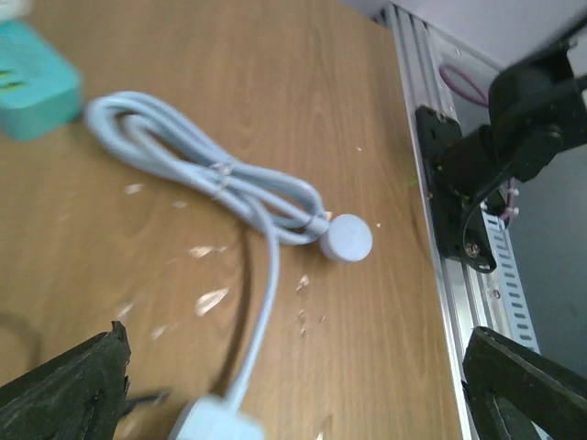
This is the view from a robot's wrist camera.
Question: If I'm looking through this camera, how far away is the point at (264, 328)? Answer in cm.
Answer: Close to 22.2 centimeters.

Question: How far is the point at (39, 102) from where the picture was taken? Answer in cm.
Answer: The camera is 20.5 centimeters from the point at (39, 102).

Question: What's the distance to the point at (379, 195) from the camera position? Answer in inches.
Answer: About 13.7 inches from the camera.

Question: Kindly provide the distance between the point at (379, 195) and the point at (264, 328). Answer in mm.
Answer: About 185 millimeters.

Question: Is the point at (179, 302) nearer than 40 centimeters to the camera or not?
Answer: yes

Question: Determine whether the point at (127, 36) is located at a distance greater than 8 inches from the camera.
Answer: yes

